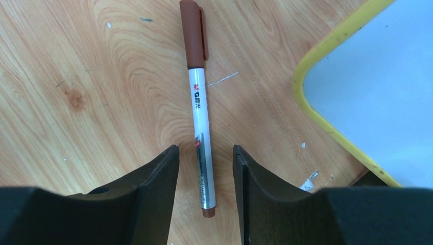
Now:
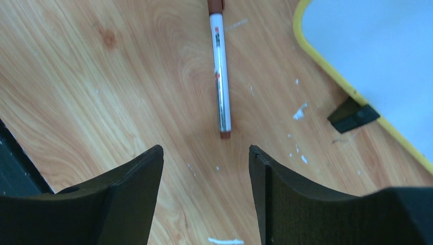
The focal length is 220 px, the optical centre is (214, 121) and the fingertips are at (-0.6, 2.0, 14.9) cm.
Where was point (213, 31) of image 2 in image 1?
[192, 89]
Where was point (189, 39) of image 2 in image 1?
[168, 97]
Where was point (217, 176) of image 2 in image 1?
out of view
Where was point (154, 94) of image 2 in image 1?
[129, 162]
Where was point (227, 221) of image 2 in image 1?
out of view
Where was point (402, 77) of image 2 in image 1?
out of view
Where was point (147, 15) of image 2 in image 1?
[118, 71]
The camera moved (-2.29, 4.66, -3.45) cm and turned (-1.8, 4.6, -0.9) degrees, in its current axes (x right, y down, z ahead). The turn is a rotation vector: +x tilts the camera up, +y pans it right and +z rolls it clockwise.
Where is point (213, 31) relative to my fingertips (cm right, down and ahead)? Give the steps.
Same point in image 1: (192, 89)
Lens distortion: small
Corrected for the turn = (192, 89) rotated by (1.8, -4.6, 0.9) degrees = (174, 81)
Disparity in y = 81 - 31 = 50 px
Pixels from centre = 81 - 121 = -40 px
Depth = (focal length * move down - pixels from centre * move ahead) / disparity = (220 * 4.66 - (-40) * (-3.45)) / 50 = (1025.2 - 138) / 50 = 887.2 / 50 = 17.7 cm
Right of the camera = (x - centre x) * depth / focal length = (213 - 214) * 17.7 / 220 = -0.1 cm
Down from the camera = (y - centre y) * depth / focal length = (31 - 121) * 17.7 / 220 = -7.2 cm
Offset = (right, down, depth) - fingertips = (-0.1, -7.2, 17.7) - (-0.6, 2.0, 14.9) = (0.5, -9.2, 2.8) cm
Is that point where the fingertips would close? no
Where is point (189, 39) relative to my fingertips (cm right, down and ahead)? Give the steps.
Same point in image 1: (168, 97)
Lens distortion: small
Corrected for the turn = (168, 97) rotated by (1.8, -4.6, 0.9) degrees = (149, 89)
Disparity in y = 89 - 39 = 50 px
Pixels from centre = 89 - 121 = -32 px
Depth = (focal length * move down - pixels from centre * move ahead) / disparity = (220 * 4.66 - (-32) * (-3.45)) / 50 = (1025.2 - 110.4) / 50 = 914.8 / 50 = 18.3 cm
Right of the camera = (x - centre x) * depth / focal length = (189 - 214) * 18.3 / 220 = -2.1 cm
Down from the camera = (y - centre y) * depth / focal length = (39 - 121) * 18.3 / 220 = -6.8 cm
Offset = (right, down, depth) - fingertips = (-2.1, -6.8, 18.3) - (-0.6, 2.0, 14.9) = (-1.5, -8.8, 3.4) cm
Is that point where the fingertips would close? no
